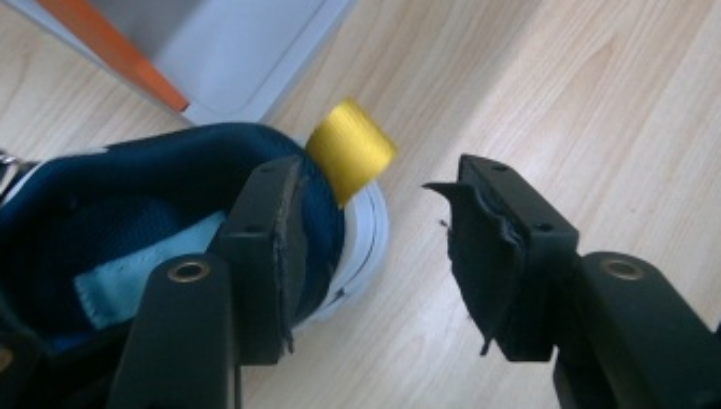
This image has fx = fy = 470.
Query: How far does the spot at [360, 311] lie from the point of view of this shot?
Result: around 0.217 m
Query: When you look at this photo, can you tell me which of the two, the spot at [158, 306] or the spot at [78, 82], is positioned farther away from the camera that took it?
Result: the spot at [78, 82]
Query: Estimate the camera's range to the spot at [418, 336].
Result: around 0.218 m
Query: Estimate the distance from the camera to the spot at [698, 205].
Result: around 0.251 m
